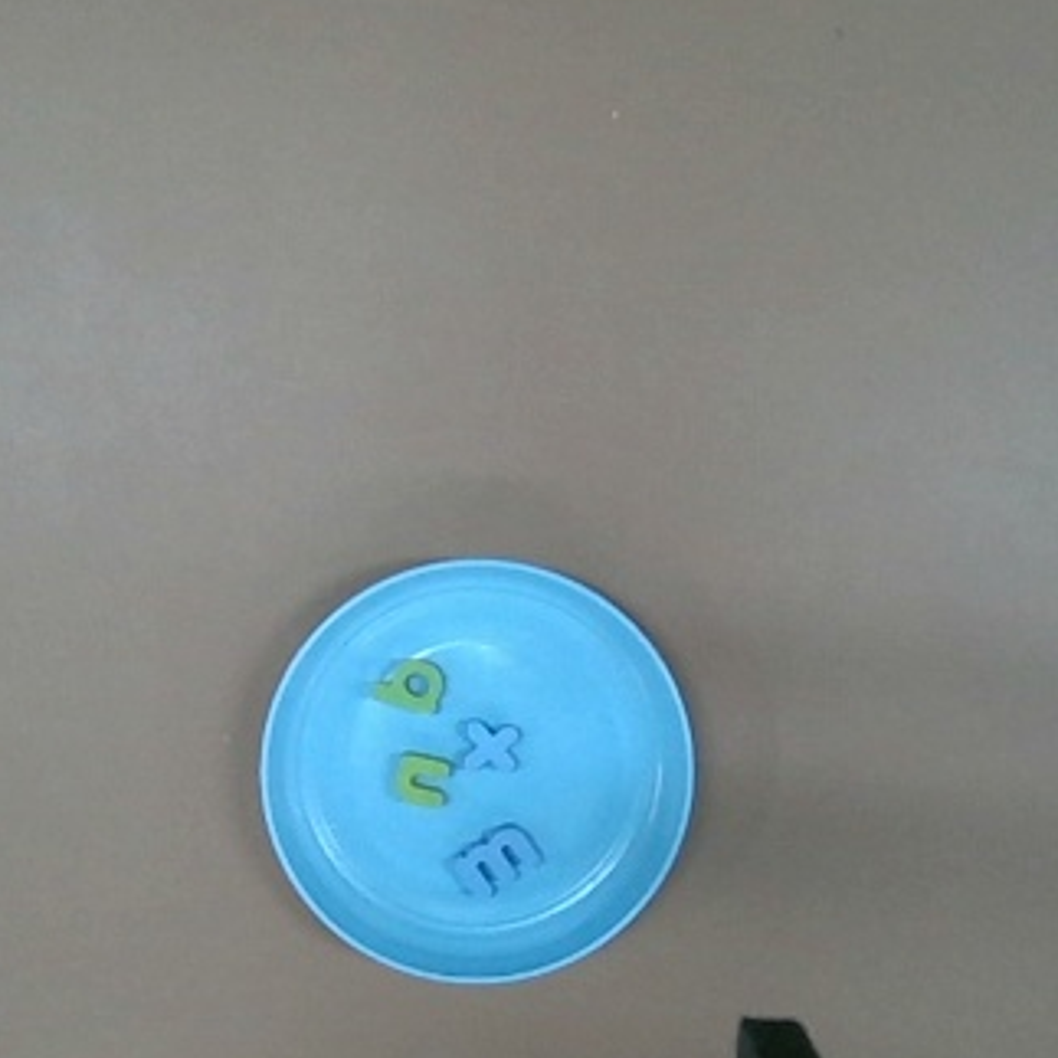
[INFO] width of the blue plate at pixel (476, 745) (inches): 8
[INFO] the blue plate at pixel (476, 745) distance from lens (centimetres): 61
